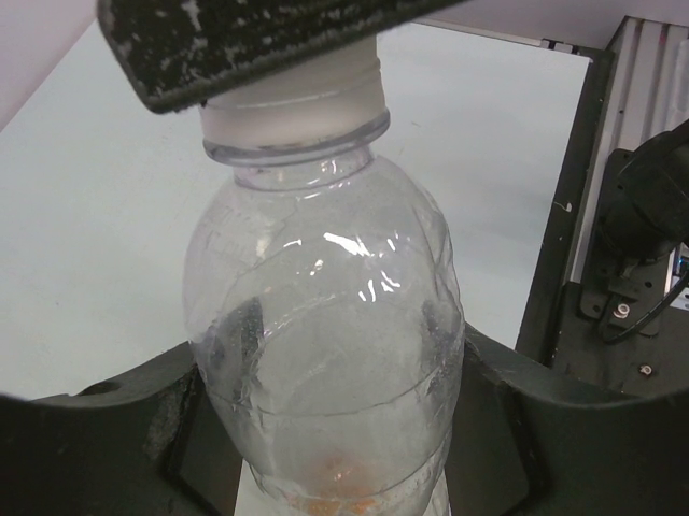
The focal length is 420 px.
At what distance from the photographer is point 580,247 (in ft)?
1.39

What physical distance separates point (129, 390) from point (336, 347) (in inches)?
1.48

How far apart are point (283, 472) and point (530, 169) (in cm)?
46.4

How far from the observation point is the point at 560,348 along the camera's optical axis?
15.32 inches

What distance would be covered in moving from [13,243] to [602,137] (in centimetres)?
69.6

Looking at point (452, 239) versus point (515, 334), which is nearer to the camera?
point (515, 334)

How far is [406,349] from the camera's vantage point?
87 mm

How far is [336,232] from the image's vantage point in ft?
0.27

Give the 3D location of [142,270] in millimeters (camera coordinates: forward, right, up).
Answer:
(464, -228, -10)

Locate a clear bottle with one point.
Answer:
(323, 323)

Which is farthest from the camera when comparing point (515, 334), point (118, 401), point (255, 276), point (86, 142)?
point (86, 142)

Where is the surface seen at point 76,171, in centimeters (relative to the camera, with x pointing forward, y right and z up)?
(52.7, -34.3, 11.4)

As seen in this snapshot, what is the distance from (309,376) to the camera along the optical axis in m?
0.08

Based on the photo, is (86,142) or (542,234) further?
(86,142)

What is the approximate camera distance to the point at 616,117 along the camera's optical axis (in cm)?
48.2

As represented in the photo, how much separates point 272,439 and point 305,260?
0.119 ft

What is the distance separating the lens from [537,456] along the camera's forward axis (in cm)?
6.4

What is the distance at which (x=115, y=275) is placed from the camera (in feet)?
1.52
